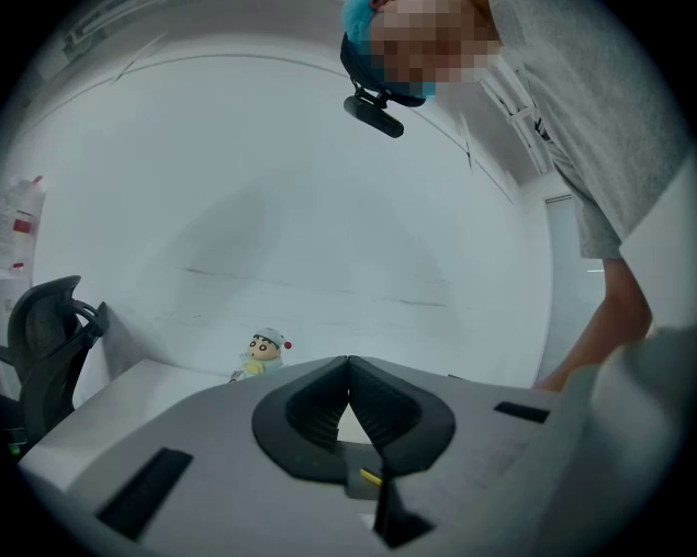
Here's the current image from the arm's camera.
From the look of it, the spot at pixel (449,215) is 725 millimeters from the camera.
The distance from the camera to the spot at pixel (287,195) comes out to 461 millimeters.
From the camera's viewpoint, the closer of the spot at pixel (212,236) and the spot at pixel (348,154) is the spot at pixel (212,236).
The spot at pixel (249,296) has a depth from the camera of 432 millimeters.
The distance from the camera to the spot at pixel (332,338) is 524 millimeters.
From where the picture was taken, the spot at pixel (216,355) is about 391 millimeters away.
